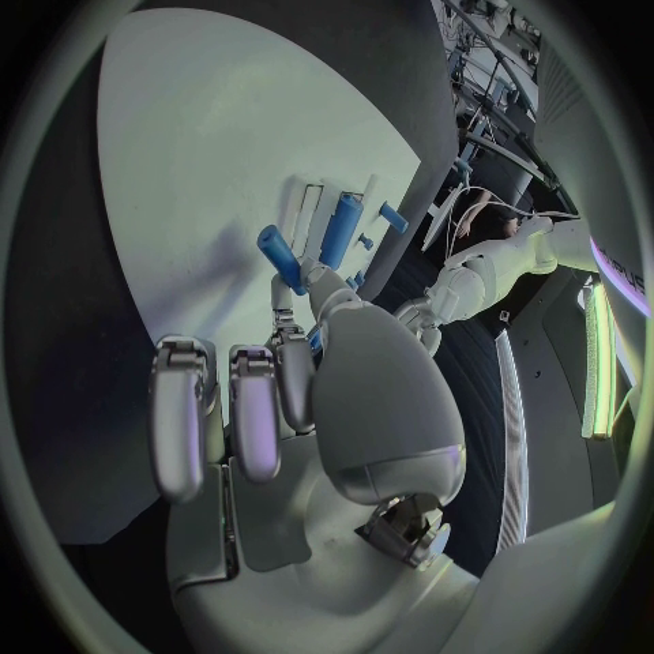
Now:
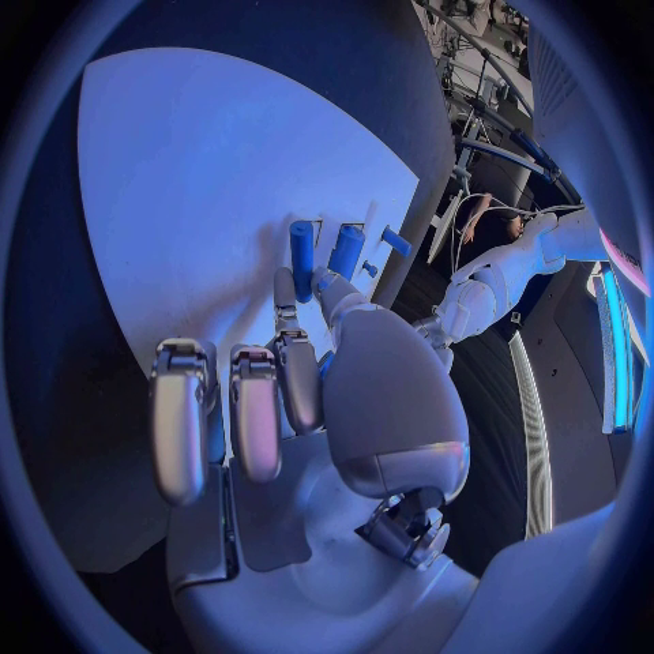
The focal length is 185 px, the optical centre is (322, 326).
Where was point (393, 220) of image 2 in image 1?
[392, 196]
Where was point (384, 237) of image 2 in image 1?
[382, 212]
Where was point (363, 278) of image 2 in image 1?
[358, 251]
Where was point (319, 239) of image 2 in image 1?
[319, 203]
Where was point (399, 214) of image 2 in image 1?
[399, 192]
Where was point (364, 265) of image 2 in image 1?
[360, 237]
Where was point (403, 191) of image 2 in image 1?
[404, 170]
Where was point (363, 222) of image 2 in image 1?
[362, 193]
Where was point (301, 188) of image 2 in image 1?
[309, 151]
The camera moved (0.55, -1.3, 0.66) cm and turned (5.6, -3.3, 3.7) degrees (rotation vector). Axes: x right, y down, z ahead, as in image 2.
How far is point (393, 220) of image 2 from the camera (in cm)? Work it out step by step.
Same point in image 1: (392, 196)
Lens distortion: too large to triangulate
Depth by eye ≈ 25.6 cm
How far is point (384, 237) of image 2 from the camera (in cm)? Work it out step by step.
Same point in image 1: (382, 212)
Lens distortion: too large to triangulate
Depth by eye ≈ 23.9 cm
